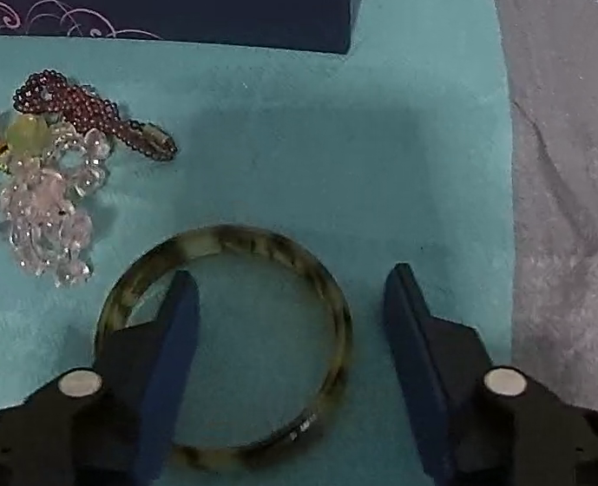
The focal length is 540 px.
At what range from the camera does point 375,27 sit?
7.34 inches

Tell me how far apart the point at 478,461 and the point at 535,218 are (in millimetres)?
86

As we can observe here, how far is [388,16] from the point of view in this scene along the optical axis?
18.9cm

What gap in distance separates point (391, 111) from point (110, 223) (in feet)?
0.305

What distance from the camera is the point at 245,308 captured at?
5.24 inches

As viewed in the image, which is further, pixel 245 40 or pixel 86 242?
pixel 245 40

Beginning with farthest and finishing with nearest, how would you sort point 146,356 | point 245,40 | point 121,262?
point 245,40 → point 121,262 → point 146,356

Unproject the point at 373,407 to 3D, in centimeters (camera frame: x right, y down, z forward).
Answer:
(1.7, 3.8, 11.7)

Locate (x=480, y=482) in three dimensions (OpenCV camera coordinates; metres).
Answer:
(0.027, 0.037, 0.071)

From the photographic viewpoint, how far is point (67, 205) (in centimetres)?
14.8

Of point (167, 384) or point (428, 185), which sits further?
point (428, 185)

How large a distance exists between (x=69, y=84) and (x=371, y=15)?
0.382 ft

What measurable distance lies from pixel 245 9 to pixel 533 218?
0.385ft

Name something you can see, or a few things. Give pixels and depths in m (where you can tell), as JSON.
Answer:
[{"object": "bangle", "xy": [229, 347]}, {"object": "box", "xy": [112, 4], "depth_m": 0.180}]

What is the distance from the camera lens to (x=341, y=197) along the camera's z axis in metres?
0.148

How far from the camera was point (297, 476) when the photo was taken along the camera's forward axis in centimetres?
11.0

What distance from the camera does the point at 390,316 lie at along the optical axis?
0.120 metres

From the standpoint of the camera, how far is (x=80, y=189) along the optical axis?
154 millimetres
